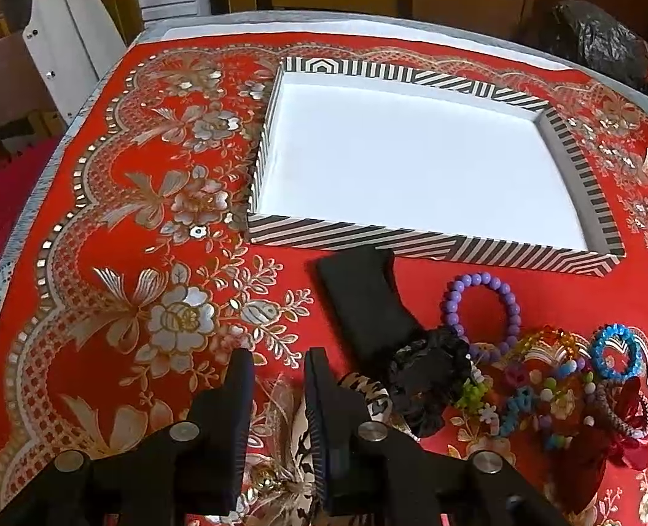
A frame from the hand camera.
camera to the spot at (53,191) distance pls Around 0.293 meters.
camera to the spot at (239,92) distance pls Around 0.385 meters.
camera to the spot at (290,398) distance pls Around 0.222 meters.
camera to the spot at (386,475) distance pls Around 0.066 meters.
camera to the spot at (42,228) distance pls Around 0.270 meters.
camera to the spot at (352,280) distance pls Around 0.244 meters.
